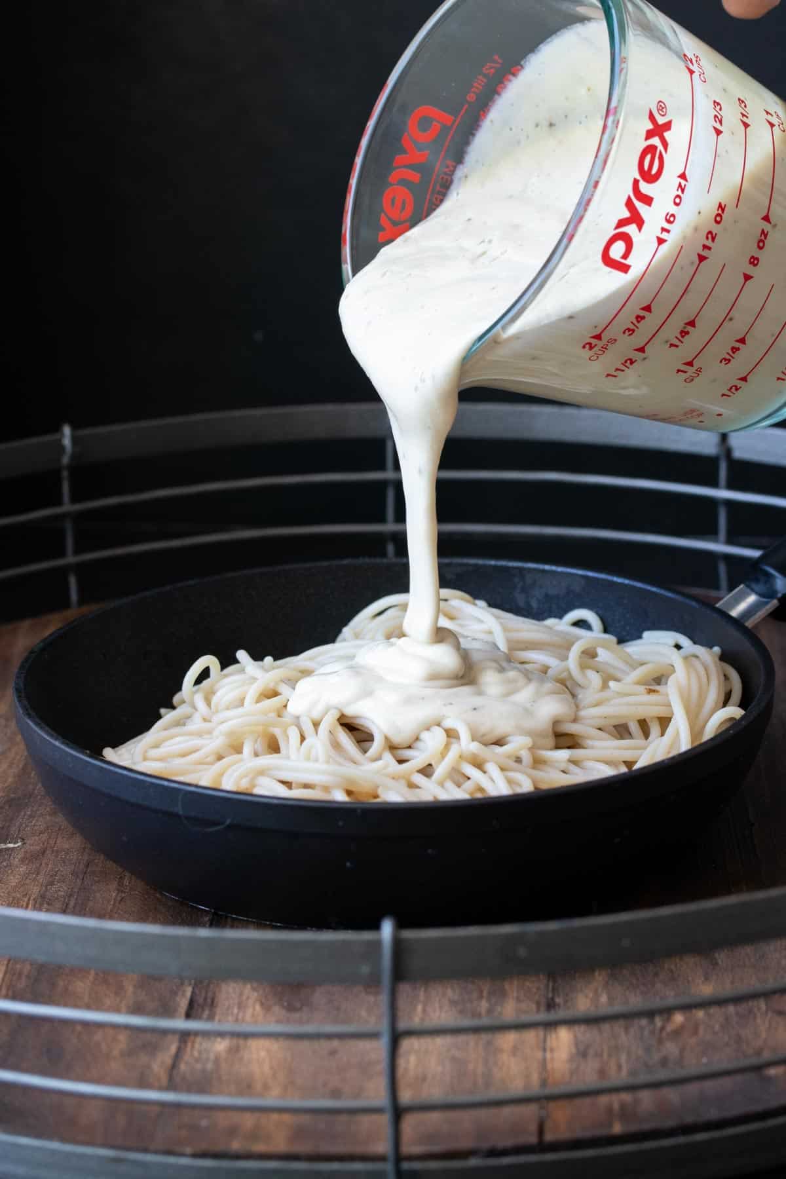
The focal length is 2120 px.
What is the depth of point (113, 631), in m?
0.80
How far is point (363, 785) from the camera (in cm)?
68.0
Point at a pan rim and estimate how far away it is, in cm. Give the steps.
Location: (401, 810)
Edge pixels: (18, 704), (772, 686)
Size in pixels = √((772 - 18)² + (704 - 686)²) = 754 px
Real size ≈ 23.8 cm
Distance from the camera = focal length × real size / size in pixels = 2120 × 23.8 / 754 = 66.9 cm
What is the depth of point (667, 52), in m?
0.63
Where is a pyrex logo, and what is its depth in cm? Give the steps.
Location: (638, 194)
Edge pixels: (614, 269), (665, 103)
Size in pixels = √((665 - 614)² + (269 - 103)²) = 174 px
Real size ≈ 5.1 cm
Distance from the camera = focal length × real size / size in pixels = 2120 × 5.1 / 174 = 62.1 cm
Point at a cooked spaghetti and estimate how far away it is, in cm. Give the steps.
Location: (443, 754)
Edge pixels: (104, 750), (740, 689)
Size in pixels = √((740 - 104)² + (750 - 689)²) = 639 px
Real size ≈ 22.0 cm
Distance from the camera = focal length × real size / size in pixels = 2120 × 22.0 / 639 = 73.0 cm
